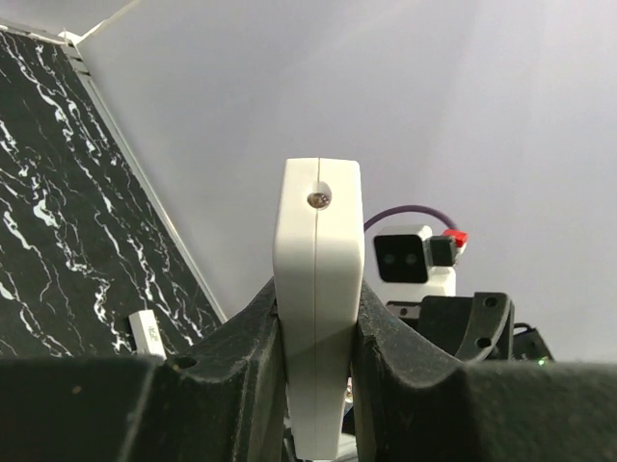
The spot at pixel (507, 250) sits 754 mm from the camera.
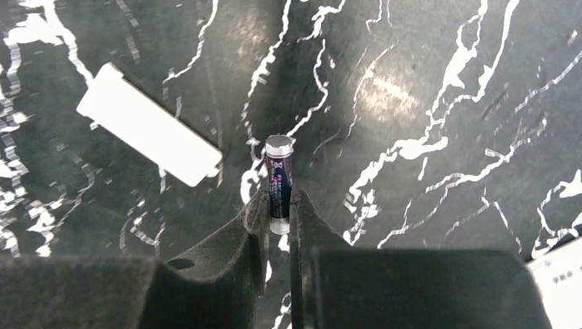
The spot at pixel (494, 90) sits 142 mm from the camera.
